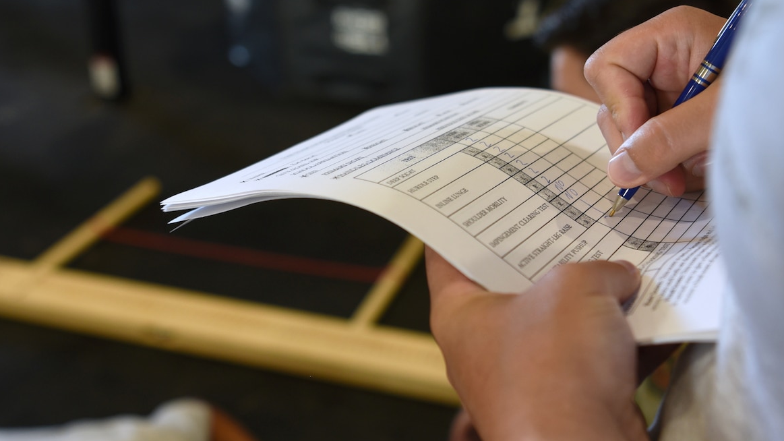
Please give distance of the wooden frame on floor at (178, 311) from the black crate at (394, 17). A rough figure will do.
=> 1.0 metres
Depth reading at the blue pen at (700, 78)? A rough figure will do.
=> 0.5 metres
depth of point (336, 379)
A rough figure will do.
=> 1.6 metres
